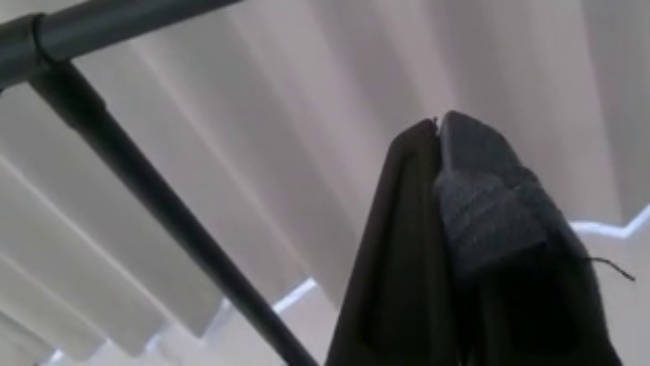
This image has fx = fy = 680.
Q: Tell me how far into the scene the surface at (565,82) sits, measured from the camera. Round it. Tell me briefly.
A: Maybe 4 feet.
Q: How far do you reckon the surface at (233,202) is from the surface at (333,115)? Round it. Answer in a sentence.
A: My estimate is 1 foot.
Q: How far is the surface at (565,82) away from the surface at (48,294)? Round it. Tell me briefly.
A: Best guess: 4 feet.
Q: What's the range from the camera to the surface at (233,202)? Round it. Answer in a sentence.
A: It's 5 feet away.
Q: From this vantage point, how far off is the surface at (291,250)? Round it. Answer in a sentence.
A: I'd estimate 5 feet.
